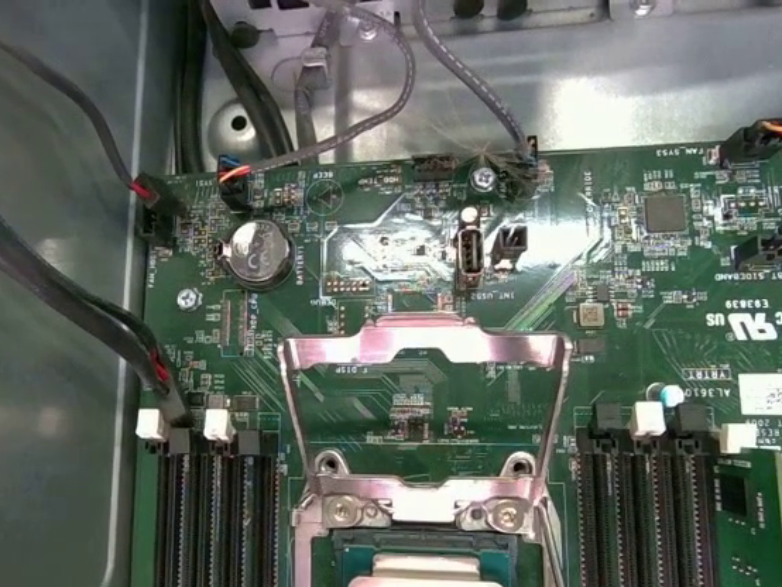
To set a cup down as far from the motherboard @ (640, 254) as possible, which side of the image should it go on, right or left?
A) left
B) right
A
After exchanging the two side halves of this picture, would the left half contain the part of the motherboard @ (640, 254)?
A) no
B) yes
B
